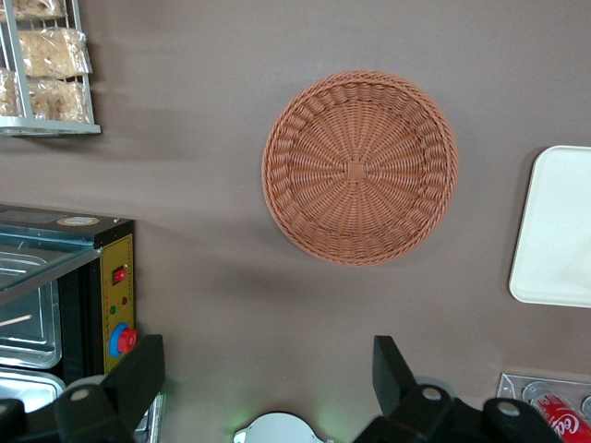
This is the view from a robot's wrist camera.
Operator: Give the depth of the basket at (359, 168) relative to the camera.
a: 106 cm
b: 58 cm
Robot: b: 58 cm
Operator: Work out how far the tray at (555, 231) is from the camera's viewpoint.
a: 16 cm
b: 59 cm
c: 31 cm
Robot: b: 59 cm
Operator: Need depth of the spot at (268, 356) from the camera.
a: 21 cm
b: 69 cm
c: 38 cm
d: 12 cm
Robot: b: 69 cm
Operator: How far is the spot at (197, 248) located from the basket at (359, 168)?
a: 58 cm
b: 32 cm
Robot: b: 32 cm
